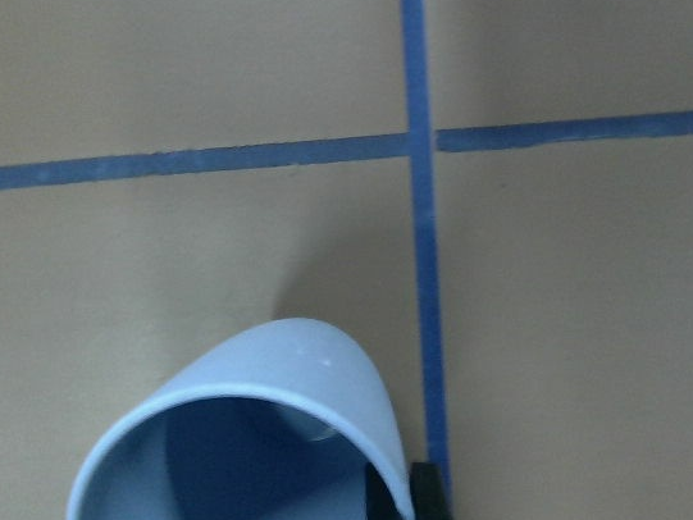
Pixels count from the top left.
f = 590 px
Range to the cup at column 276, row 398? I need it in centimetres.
13.3 cm
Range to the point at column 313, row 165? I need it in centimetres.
25.9 cm
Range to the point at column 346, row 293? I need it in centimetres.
26.3 cm
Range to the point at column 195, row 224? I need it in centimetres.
26.2 cm
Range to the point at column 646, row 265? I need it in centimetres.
25.8 cm
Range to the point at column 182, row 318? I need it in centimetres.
26.6 cm
